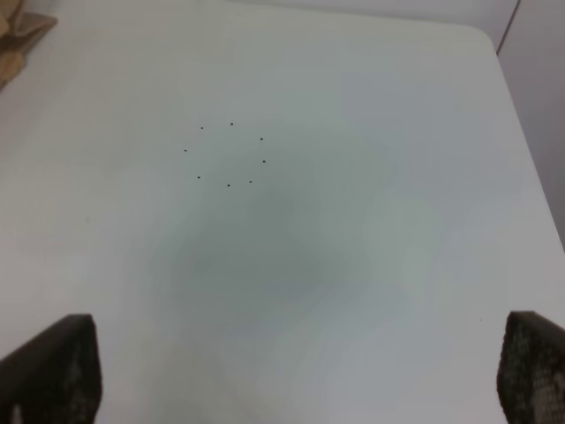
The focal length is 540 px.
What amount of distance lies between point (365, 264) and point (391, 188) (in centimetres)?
8.4

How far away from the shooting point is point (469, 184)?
1.501 feet

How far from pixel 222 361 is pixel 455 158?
27.4 centimetres

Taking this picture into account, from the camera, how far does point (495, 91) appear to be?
0.547 metres

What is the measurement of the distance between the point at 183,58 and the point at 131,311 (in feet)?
0.937

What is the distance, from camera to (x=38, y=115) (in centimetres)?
46.9

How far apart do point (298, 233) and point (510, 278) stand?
0.519ft

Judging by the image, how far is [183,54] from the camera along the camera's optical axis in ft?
1.784

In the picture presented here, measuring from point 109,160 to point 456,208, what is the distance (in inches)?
11.22

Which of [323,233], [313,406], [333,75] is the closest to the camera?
[313,406]

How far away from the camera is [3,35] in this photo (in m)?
0.504

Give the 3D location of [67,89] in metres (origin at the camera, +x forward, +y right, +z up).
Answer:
(0.494, -0.197, 0.112)

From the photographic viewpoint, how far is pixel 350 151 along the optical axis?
47.2 centimetres

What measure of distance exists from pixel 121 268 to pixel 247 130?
0.173m

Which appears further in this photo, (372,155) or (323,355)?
(372,155)

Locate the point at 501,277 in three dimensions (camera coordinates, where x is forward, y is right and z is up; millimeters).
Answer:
(397, 159, -48)

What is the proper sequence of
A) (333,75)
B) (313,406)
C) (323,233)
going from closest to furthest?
1. (313,406)
2. (323,233)
3. (333,75)

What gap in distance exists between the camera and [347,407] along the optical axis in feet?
1.067

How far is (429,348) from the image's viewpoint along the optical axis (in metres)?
0.355

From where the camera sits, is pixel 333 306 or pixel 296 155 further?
pixel 296 155

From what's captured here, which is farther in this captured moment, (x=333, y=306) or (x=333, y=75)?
(x=333, y=75)

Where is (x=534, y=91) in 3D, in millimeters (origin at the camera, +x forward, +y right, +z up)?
(635, 292, 142)

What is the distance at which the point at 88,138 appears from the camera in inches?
17.95
